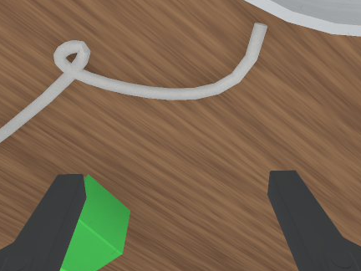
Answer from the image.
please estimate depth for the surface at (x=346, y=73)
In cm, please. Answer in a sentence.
The distance between the lens and the surface at (x=346, y=73) is 16.2cm.
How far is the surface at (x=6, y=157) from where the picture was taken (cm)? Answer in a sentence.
The distance from the camera to the surface at (x=6, y=157) is 18.2cm.
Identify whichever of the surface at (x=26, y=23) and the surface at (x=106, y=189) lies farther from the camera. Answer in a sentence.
Out of the surface at (x=26, y=23) and the surface at (x=106, y=189), the one further from the camera is the surface at (x=106, y=189).
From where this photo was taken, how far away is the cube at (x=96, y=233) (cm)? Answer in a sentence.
The distance between the lens and the cube at (x=96, y=233) is 16.5cm.
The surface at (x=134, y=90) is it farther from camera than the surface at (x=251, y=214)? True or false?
False
